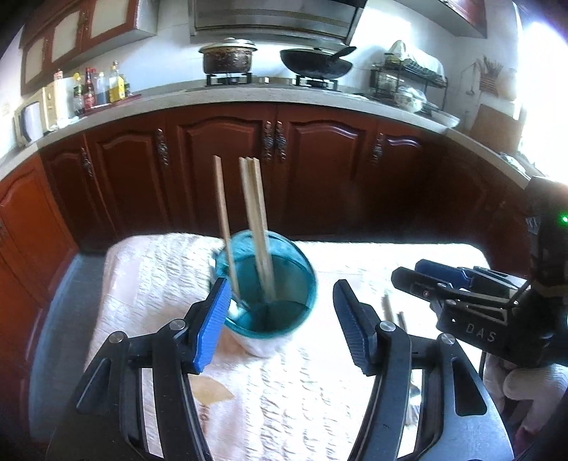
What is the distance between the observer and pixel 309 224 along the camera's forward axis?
1023mm

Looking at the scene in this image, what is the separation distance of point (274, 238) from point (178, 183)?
69.9 cm

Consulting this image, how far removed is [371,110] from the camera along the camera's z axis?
67.7 centimetres

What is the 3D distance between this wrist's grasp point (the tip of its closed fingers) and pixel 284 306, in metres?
0.122

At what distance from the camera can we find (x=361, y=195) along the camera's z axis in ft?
3.099

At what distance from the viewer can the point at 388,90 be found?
38.89 inches

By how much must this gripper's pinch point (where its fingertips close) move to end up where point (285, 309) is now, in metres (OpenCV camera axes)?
(0.006, 0.053, 0.110)

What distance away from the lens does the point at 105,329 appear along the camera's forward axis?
25.4 cm

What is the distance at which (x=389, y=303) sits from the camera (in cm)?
34.9

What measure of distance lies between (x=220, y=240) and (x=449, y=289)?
0.346 meters

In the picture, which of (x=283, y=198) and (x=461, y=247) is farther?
(x=283, y=198)

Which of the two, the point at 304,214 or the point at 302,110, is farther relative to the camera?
the point at 304,214

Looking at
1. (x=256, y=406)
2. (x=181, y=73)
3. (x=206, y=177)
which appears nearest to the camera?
(x=256, y=406)

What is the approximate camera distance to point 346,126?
2.405ft

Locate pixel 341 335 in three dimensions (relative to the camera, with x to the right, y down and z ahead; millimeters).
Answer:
(95, 162, 305)

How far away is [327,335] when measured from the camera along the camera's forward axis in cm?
30.6

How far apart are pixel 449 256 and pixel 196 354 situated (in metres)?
0.521

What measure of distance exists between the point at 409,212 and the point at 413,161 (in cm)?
31.5

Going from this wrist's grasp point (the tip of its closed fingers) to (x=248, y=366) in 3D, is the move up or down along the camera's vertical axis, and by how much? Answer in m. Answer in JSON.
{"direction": "down", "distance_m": 0.153}

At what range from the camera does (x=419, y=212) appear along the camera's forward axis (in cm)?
102.5

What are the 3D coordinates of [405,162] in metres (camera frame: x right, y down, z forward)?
(0.575, -0.319, 0.853)

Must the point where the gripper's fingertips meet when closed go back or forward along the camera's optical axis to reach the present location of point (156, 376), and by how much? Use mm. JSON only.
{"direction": "back", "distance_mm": 80}

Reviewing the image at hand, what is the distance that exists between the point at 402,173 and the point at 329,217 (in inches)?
16.54

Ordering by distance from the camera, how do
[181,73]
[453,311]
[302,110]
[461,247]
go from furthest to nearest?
[181,73], [302,110], [461,247], [453,311]

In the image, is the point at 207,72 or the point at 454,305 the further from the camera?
the point at 207,72

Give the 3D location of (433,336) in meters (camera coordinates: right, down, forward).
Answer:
(0.277, 0.190, 0.292)

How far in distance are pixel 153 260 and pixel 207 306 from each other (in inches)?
12.39
